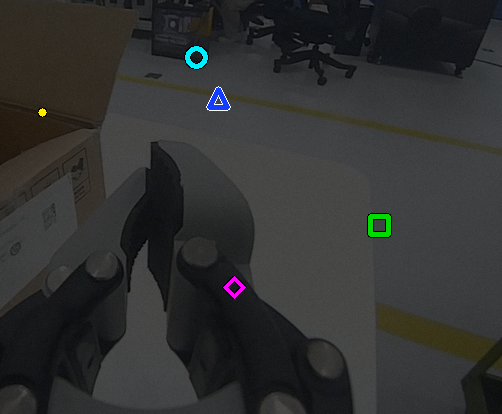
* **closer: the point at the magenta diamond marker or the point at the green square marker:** The point at the magenta diamond marker.
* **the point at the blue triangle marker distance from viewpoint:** 235.8 cm.
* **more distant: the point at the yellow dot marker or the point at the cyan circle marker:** The point at the cyan circle marker.
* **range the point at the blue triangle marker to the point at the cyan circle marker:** 79.4 cm.
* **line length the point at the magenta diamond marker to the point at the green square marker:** 162.1 cm.
